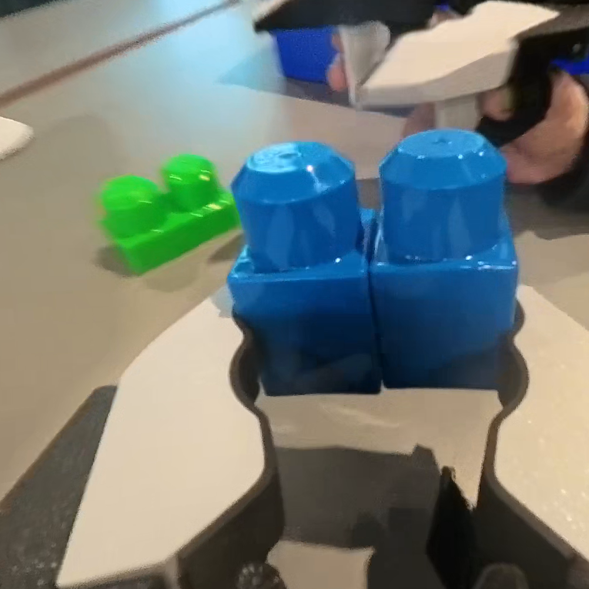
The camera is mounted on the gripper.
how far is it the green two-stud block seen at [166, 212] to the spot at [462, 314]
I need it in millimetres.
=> Just about 201 mm.
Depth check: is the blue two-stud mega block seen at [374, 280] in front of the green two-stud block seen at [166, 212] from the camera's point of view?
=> Yes.
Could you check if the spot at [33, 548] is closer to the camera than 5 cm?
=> No.
